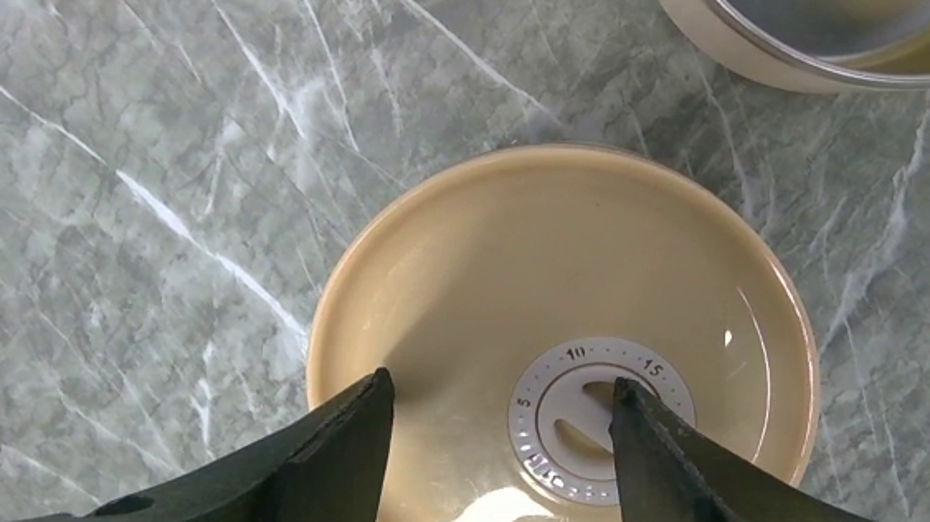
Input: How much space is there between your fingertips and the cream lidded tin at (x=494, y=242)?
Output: 0.034 metres
